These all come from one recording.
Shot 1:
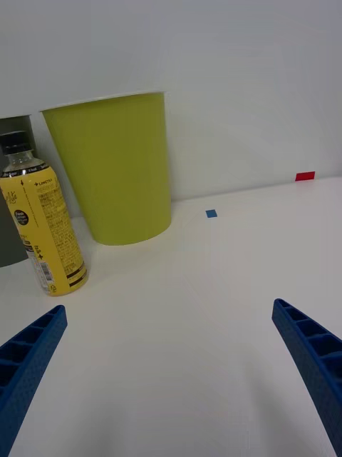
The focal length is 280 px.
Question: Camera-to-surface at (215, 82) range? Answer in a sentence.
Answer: The distance between the lens and the surface at (215, 82) is 53.9 centimetres.

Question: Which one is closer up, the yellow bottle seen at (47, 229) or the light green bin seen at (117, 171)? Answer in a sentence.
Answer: Between the light green bin seen at (117, 171) and the yellow bottle seen at (47, 229), the nearer to the camera turns out to be the yellow bottle.

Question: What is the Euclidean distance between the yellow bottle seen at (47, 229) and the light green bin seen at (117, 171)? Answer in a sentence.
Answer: The vector from the yellow bottle seen at (47, 229) to the light green bin seen at (117, 171) has a length of 14.0 centimetres.

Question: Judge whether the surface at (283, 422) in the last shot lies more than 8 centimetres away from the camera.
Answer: yes

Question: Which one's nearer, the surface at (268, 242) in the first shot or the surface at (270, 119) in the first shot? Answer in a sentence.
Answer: Of the two, the surface at (268, 242) in the first shot and the surface at (270, 119) in the first shot, the one nearest the camera is the surface at (268, 242) in the first shot.

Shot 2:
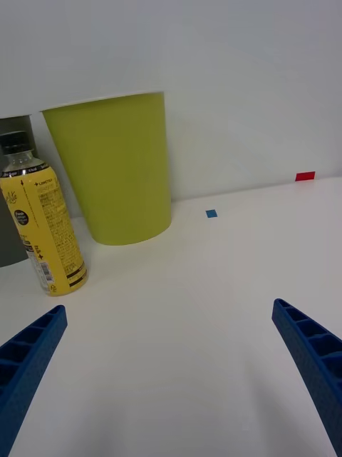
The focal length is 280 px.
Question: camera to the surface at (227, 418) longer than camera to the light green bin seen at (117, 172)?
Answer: no

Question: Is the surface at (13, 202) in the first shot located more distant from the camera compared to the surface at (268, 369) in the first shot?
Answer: yes

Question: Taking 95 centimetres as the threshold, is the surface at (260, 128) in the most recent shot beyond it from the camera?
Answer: no

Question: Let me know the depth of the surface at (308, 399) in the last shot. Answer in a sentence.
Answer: The distance between the lens and the surface at (308, 399) in the last shot is 20.7 centimetres.

